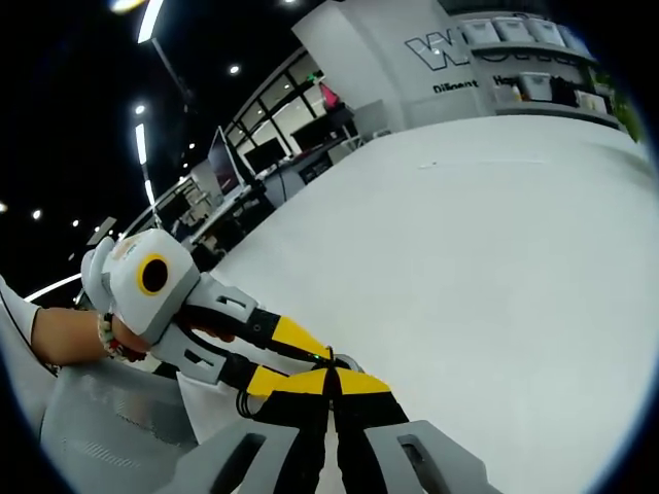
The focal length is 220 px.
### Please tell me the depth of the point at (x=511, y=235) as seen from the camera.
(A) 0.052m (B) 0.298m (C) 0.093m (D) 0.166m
D

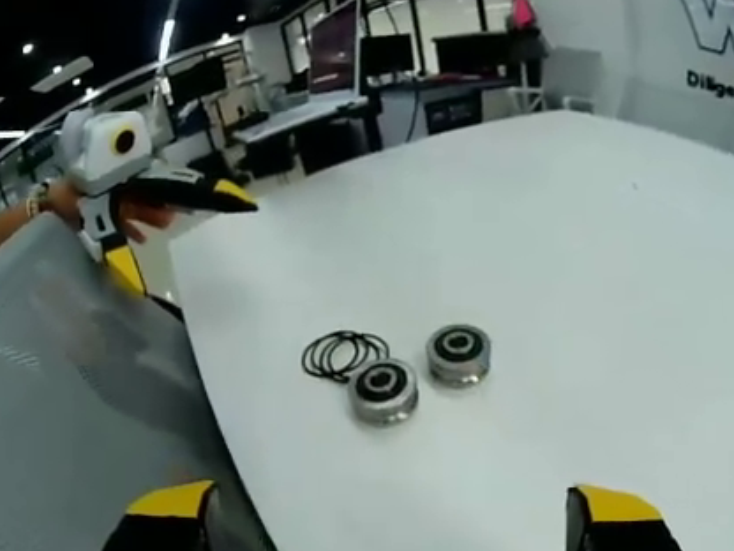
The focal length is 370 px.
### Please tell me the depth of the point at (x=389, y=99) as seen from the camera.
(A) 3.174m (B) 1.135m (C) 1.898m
C

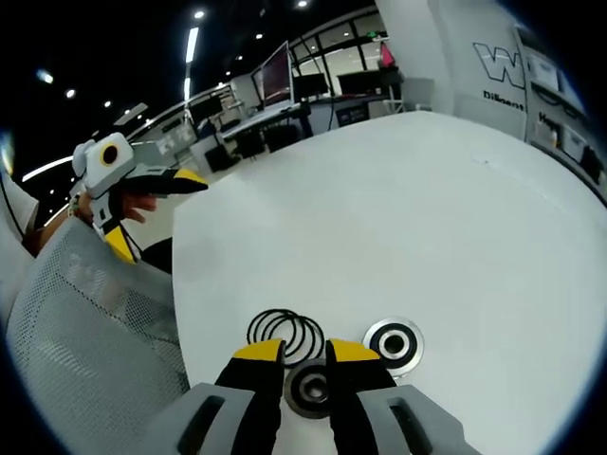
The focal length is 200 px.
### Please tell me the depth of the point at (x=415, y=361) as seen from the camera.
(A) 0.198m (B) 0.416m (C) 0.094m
C

